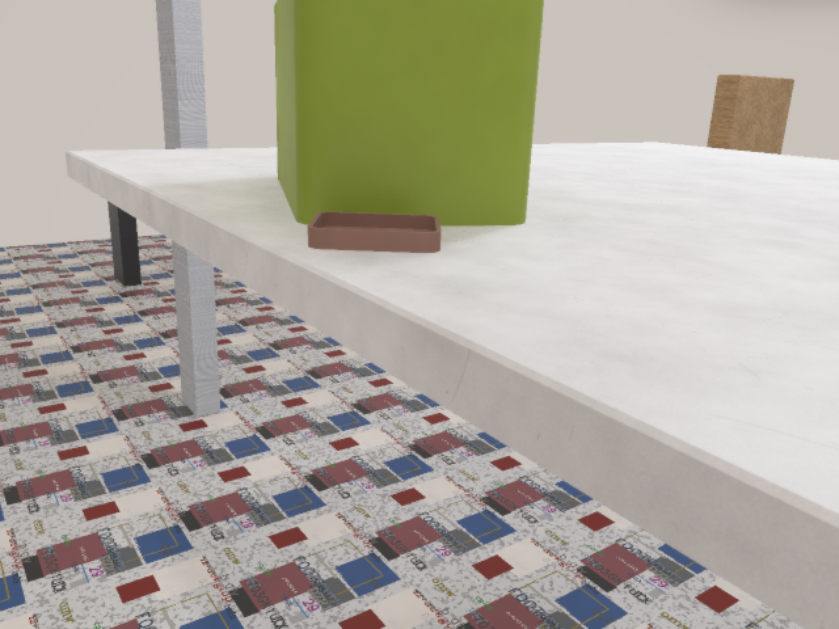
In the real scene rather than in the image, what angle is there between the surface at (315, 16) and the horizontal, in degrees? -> ~90 deg
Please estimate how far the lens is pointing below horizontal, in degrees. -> ~17 deg
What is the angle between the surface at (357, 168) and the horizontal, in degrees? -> ~90 deg
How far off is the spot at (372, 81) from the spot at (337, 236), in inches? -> ~4 inches
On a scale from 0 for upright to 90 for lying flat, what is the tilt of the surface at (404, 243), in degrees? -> ~0 deg
